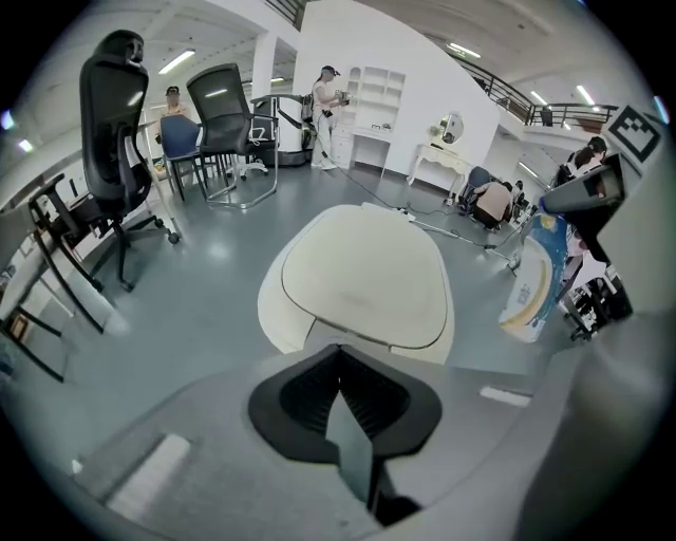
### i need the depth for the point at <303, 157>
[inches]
90.5 inches

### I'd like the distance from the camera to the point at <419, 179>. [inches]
111.9 inches

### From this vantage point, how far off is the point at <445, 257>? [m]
1.002 metres

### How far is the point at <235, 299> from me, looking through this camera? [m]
0.568 metres

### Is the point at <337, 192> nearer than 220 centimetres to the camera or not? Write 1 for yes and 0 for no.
1

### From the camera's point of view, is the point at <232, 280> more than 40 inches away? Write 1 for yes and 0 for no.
0

